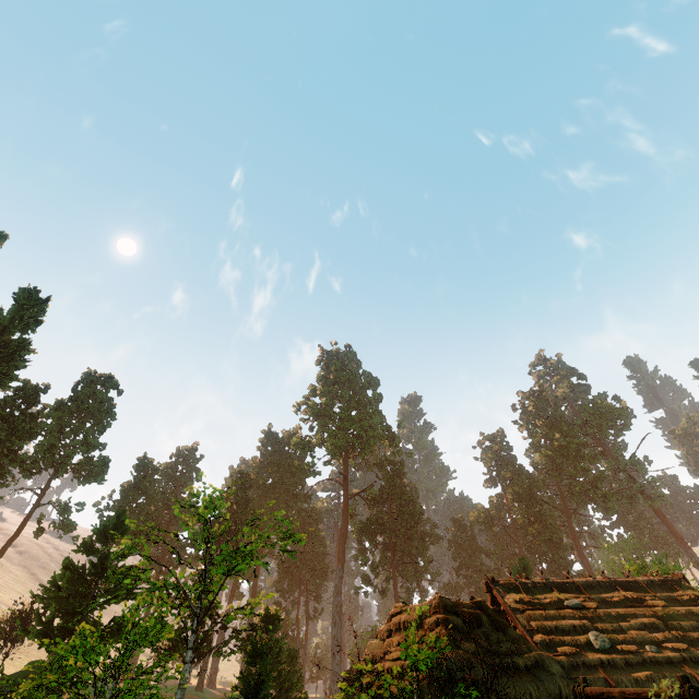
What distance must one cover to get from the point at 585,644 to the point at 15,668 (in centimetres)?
5503

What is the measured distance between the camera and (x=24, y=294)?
39656 mm

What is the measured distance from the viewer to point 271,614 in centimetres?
2902

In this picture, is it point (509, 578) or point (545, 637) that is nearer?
point (545, 637)

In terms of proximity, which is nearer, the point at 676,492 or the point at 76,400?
the point at 76,400

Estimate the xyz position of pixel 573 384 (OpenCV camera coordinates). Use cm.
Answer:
(4604, 728, 7169)

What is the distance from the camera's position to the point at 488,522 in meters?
57.4

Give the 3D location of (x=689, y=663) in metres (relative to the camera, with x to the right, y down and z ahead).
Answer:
(15.35, 14.17, 15.77)

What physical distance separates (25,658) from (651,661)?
6288 centimetres

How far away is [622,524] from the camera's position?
60250 mm

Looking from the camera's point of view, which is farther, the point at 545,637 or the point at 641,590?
the point at 641,590

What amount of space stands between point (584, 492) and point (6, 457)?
75.4 meters

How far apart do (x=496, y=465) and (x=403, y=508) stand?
21.1 m

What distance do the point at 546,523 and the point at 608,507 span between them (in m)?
9.36

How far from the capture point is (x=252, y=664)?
826 inches

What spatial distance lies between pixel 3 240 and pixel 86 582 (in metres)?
47.8

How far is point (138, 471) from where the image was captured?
50125 millimetres

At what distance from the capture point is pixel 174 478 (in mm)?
55375

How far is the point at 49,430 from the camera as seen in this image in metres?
41.9

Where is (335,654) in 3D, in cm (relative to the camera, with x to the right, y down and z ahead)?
(-162, 3619, 4144)

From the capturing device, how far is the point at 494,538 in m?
60.8

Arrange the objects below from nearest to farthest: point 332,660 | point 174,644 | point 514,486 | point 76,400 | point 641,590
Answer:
point 641,590
point 174,644
point 332,660
point 76,400
point 514,486

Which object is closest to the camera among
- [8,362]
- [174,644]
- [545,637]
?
[545,637]
